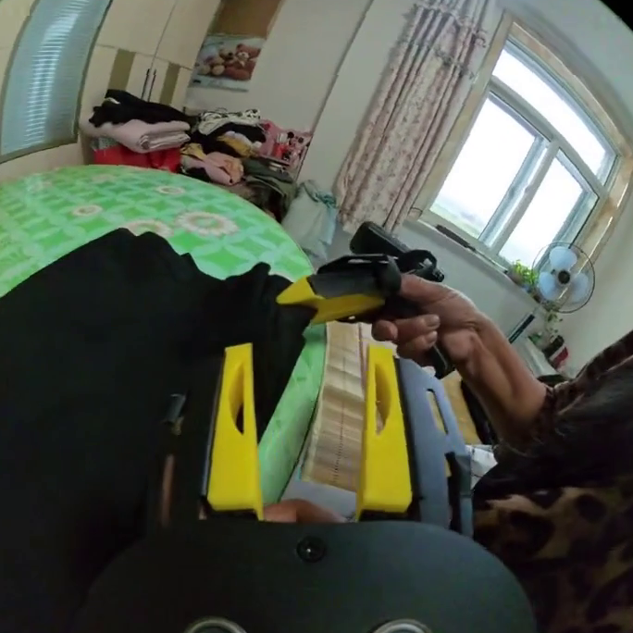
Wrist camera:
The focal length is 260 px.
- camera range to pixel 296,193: 1787 mm
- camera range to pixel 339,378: 748 mm
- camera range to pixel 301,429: 218 mm
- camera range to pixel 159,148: 1066 mm
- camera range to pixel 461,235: 2220 mm
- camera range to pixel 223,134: 1436 mm
